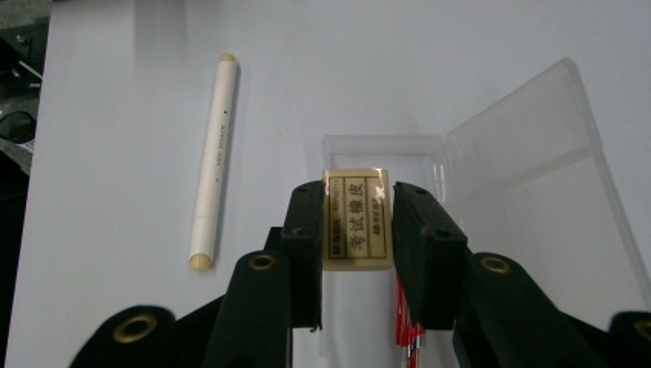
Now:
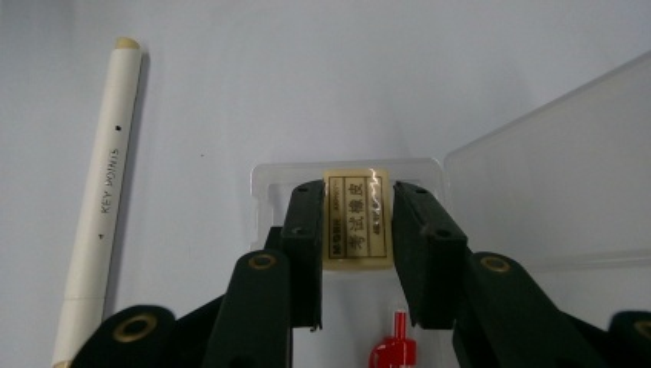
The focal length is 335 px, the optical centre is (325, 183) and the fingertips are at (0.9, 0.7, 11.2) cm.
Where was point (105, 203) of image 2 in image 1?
[219, 159]
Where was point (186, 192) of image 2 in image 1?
[270, 157]
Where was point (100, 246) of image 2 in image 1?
[216, 187]
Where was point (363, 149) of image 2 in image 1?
[389, 127]
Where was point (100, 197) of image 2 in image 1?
[216, 155]
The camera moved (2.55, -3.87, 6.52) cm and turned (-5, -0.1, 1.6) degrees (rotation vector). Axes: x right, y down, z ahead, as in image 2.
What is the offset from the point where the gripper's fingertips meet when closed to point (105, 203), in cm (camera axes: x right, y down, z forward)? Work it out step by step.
In image 1: (219, 159)
Lens distortion: small
Corrected for the turn = (219, 159) rotated by (5, 0.1, -1.6) degrees = (218, 132)
Disparity in x = 218 - 105 = 113 px
Pixels from centre = 218 - 325 = -107 px
Depth = (focal length * move right - pixels from centre * move ahead) / disparity = (335 * 2.55 - (-107) * 6.52) / 113 = (854.25 - (-697.64)) / 113 = 1551.89 / 113 = 13.7 cm
Right of the camera = (x - centre x) * depth / focal length = (105 - 325) * 13.7 / 335 = -9.0 cm
Down from the camera = (y - centre y) * depth / focal length = (203 - 183) * 13.7 / 335 = 0.8 cm
Offset = (right, down, depth) - fingertips = (-9.0, 0.8, 13.7) - (0.9, 0.7, 11.2) = (-9.9, 0.1, 2.5) cm
Is that point where the fingertips would close? no
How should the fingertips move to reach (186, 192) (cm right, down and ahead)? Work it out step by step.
In image 1: (270, 157)
Lens distortion: small
Corrected for the turn = (270, 157) rotated by (5, 0.1, -1.6) degrees = (269, 129)
Disparity in x = 269 - 186 = 83 px
Pixels from centre = 269 - 325 = -56 px
Depth = (focal length * move right - pixels from centre * move ahead) / disparity = (335 * 2.55 - (-56) * 6.52) / 83 = (854.25 - (-365.12)) / 83 = 1219.37 / 83 = 14.7 cm
Right of the camera = (x - centre x) * depth / focal length = (186 - 325) * 14.7 / 335 = -6.1 cm
Down from the camera = (y - centre y) * depth / focal length = (192 - 183) * 14.7 / 335 = 0.4 cm
Offset = (right, down, depth) - fingertips = (-6.1, 0.4, 14.7) - (0.9, 0.7, 11.2) = (-7.0, -0.3, 3.5) cm
Is that point where the fingertips would close? no
